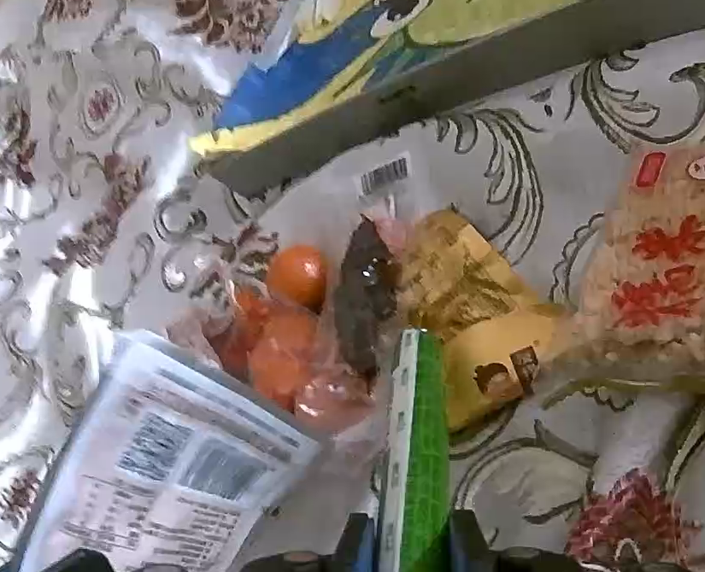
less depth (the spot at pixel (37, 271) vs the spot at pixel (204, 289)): The spot at pixel (204, 289)
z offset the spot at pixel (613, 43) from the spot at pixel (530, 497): 59 mm
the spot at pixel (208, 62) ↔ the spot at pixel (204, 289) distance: 319 mm
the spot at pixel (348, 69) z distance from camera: 447 mm
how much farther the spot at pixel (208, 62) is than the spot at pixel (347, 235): 278 mm
